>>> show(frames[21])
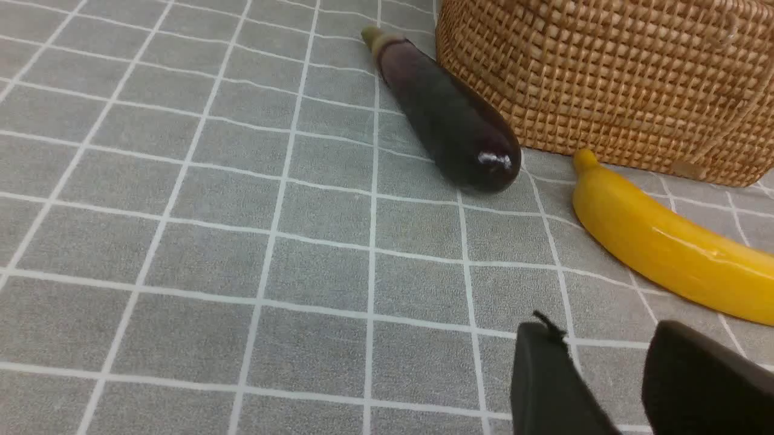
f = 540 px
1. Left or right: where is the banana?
right
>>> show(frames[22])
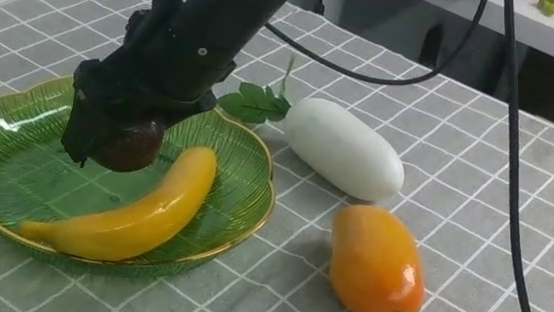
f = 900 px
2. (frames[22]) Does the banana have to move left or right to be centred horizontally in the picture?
right
